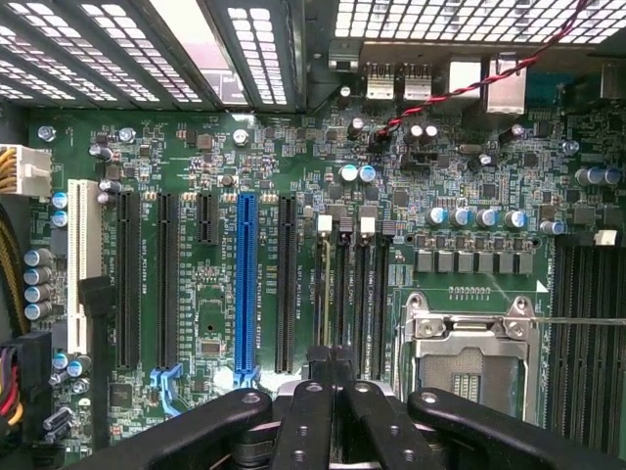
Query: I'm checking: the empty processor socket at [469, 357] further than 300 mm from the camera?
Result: No.
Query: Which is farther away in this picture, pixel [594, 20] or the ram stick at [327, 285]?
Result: The ram stick at [327, 285].
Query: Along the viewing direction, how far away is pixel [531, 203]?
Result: 201 mm.
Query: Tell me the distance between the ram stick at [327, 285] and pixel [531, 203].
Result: 116 mm.
